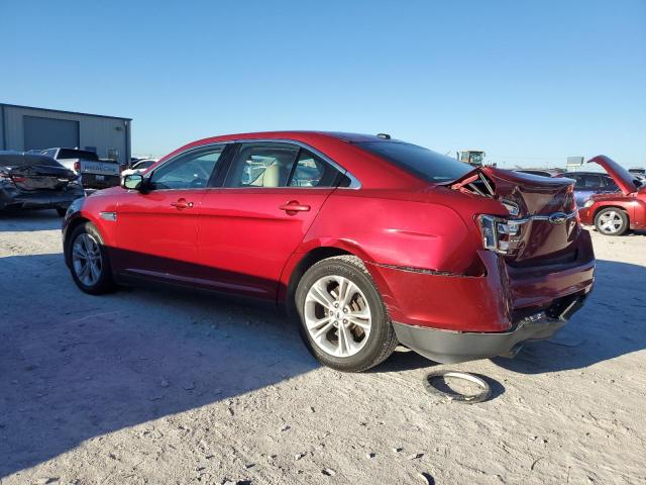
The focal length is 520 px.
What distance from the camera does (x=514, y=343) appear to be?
289 centimetres

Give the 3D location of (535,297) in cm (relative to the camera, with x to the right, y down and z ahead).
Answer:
(124, 32, 304)

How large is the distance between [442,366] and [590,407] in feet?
3.00

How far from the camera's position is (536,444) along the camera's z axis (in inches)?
101

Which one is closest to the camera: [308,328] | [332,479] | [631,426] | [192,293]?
[332,479]

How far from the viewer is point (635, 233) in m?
12.0

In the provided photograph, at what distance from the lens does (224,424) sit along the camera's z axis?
8.72ft

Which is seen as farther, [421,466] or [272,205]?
[272,205]

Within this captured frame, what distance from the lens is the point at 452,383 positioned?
324 centimetres

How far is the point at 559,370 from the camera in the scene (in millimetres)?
3469

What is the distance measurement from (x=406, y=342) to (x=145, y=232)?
8.59 feet

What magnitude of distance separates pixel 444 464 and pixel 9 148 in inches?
1313

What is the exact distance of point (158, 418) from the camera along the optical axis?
8.86ft

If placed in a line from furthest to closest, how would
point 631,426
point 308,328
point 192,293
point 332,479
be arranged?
point 192,293 > point 308,328 > point 631,426 > point 332,479

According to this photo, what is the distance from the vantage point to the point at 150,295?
5.11 metres

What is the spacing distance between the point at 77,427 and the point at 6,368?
39.4 inches

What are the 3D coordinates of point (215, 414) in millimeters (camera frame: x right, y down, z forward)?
(-567, 908, 2762)

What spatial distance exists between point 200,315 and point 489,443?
2.68m

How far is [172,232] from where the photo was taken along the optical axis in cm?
434

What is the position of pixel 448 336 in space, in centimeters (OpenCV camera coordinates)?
(69, 52, 287)

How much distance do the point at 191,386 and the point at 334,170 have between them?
1.63 meters

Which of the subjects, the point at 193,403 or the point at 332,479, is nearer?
the point at 332,479

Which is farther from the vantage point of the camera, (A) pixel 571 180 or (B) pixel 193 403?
(A) pixel 571 180
